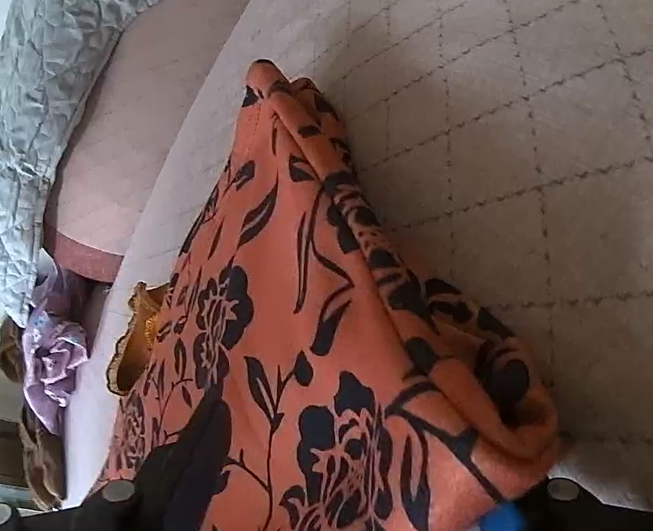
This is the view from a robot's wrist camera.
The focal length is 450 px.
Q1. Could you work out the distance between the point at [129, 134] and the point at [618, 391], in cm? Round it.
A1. roughly 66 centimeters

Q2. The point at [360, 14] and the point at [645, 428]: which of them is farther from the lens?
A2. the point at [360, 14]

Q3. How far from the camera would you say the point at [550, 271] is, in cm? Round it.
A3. roughly 11 centimeters

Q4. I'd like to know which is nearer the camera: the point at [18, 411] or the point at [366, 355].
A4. the point at [366, 355]

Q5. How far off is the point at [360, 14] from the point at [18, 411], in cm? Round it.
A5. roughly 163 centimeters

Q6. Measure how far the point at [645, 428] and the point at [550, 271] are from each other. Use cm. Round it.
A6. roughly 5 centimeters

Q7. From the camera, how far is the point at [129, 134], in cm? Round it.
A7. roughly 59 centimeters

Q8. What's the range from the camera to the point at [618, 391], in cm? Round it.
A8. roughly 9 centimeters

